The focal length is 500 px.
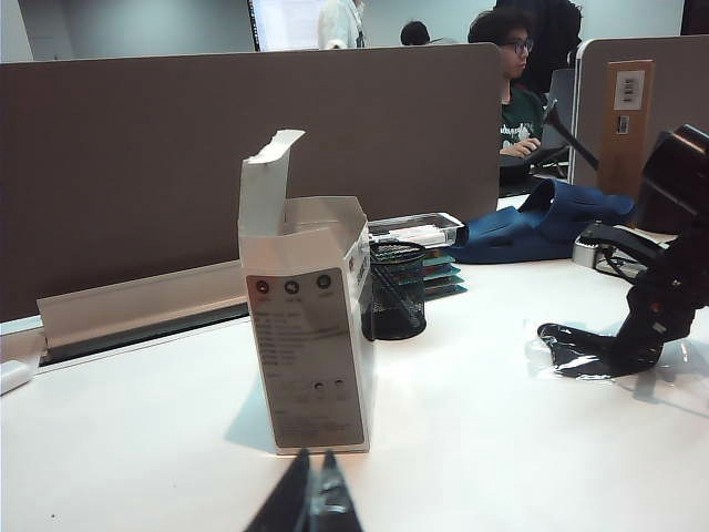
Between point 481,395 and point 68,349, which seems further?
point 68,349

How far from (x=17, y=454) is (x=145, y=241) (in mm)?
348

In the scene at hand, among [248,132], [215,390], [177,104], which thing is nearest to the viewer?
[215,390]

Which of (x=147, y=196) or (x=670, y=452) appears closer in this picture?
(x=670, y=452)

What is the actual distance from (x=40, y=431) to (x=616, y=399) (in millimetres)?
534

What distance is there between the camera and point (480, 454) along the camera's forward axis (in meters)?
0.40

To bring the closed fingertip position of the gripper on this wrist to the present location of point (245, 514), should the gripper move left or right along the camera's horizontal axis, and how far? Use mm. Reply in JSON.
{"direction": "left", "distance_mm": 76}

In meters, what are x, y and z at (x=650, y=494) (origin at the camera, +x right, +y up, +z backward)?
(0.200, -0.159, -0.351)

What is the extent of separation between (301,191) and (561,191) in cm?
41.4

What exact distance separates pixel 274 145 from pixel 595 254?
22.96 inches

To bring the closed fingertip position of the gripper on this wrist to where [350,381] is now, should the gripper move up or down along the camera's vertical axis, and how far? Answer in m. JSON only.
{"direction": "down", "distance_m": 0.051}

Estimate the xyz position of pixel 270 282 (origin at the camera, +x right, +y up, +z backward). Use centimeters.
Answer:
(-6.7, -1.1, -36.0)

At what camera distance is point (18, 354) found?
0.63m

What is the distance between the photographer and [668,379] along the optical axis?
0.48m

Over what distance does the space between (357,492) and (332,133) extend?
0.57 meters

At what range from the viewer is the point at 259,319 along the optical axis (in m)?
0.37

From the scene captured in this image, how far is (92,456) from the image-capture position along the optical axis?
43.5 centimetres

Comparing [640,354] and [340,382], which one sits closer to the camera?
[340,382]

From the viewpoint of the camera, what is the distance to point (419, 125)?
861 millimetres

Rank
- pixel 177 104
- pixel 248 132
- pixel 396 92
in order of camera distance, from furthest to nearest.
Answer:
pixel 396 92
pixel 248 132
pixel 177 104

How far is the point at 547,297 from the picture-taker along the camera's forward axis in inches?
26.69

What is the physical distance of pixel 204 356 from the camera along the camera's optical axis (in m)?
0.59

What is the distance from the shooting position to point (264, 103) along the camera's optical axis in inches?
29.16

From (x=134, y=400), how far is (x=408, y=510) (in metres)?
0.31

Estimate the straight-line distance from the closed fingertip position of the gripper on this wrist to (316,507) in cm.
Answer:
29.5

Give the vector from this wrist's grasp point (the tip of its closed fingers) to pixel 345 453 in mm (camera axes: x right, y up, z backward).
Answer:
(-6, -116, -320)

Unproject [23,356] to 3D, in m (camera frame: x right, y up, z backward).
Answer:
(-0.421, -0.110, -0.625)
